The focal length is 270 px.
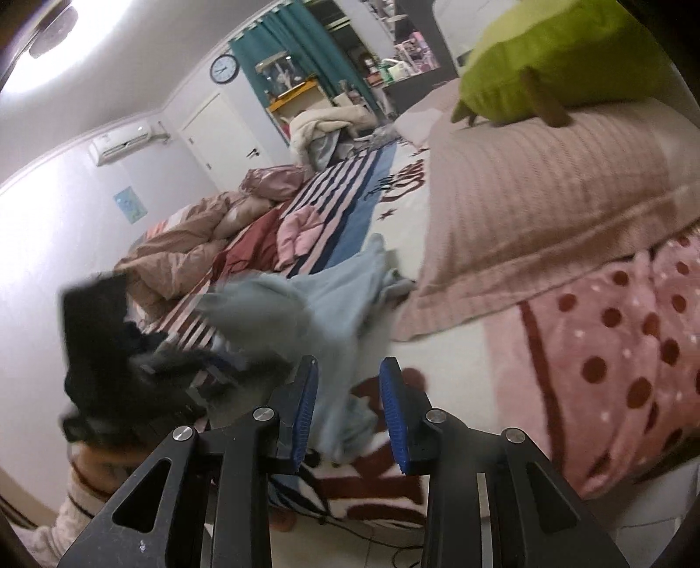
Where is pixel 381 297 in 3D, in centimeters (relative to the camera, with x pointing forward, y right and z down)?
(26.8, 3.7, -0.1)

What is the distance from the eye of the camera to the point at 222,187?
10.613ft

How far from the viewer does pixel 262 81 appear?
7.089 feet

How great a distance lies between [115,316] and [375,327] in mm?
216

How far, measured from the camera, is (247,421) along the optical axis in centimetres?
7.4

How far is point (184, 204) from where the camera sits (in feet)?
8.92

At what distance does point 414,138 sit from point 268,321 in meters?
0.85

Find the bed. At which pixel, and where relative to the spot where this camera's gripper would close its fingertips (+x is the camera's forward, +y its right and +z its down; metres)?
(420, 209), offset (0.286, 0.124, -0.182)

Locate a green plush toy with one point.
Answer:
(564, 57)

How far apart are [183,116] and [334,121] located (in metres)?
2.59

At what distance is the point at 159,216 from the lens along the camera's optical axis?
2.39 meters

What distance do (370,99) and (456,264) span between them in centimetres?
282.2

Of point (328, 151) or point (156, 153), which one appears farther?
point (156, 153)

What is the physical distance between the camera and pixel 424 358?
0.20 meters

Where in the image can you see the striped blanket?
(345, 179)

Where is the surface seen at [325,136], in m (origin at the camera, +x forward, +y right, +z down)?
(1.656, -0.128, -1.133)

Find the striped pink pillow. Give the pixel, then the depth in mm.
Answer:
[538, 213], 163 mm

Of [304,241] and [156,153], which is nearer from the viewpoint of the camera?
[304,241]

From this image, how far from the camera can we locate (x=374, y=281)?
10.97 inches

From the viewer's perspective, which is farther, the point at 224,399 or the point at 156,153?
the point at 156,153

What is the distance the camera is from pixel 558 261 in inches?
6.43
